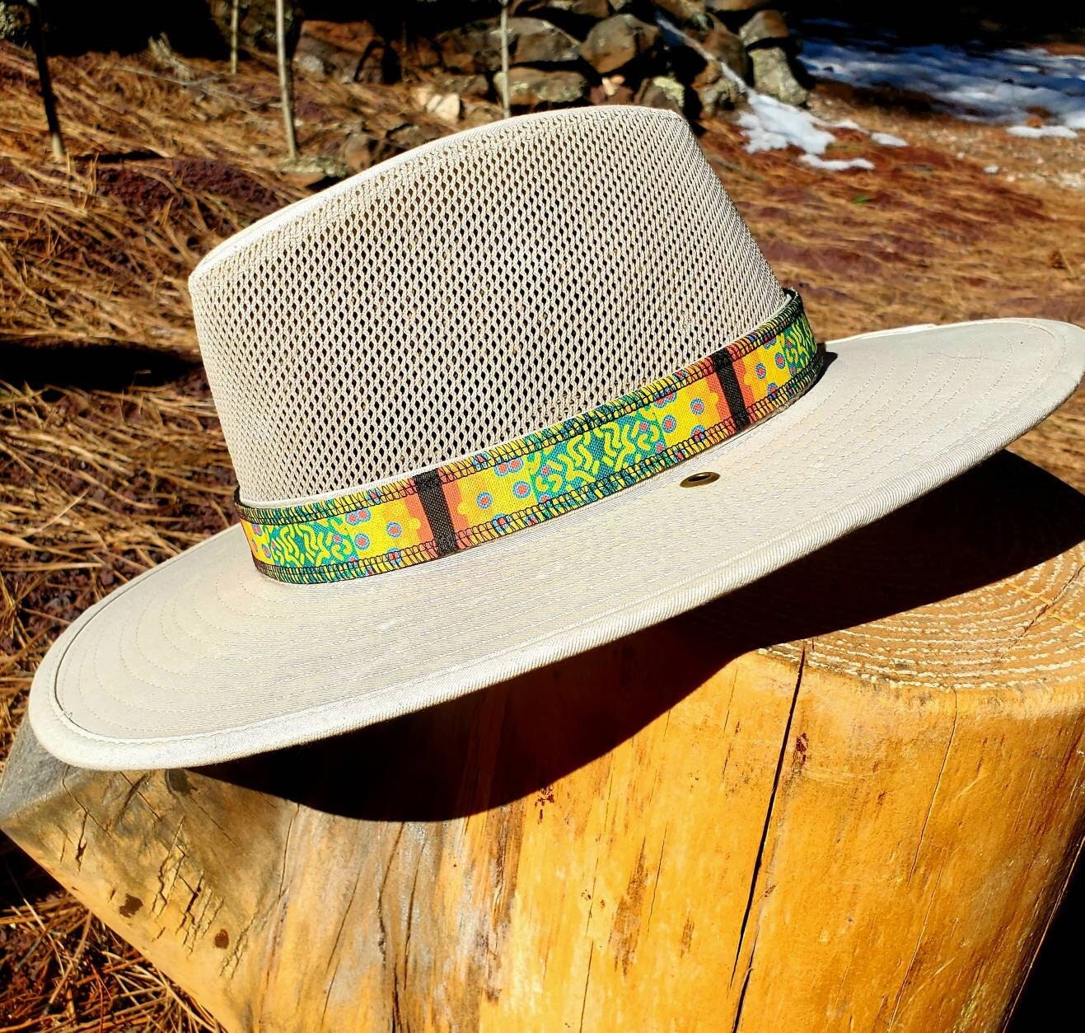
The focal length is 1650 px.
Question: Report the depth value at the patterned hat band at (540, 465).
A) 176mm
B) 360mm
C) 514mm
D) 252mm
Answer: C) 514mm

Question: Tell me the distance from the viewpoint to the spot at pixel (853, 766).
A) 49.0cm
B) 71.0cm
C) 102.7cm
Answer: A) 49.0cm

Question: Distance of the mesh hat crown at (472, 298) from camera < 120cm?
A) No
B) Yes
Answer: B) Yes

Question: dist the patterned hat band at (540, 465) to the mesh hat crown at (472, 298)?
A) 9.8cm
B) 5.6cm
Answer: B) 5.6cm

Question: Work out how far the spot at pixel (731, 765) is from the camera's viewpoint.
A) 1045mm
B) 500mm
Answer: B) 500mm

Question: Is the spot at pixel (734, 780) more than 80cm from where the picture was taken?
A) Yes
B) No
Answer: B) No

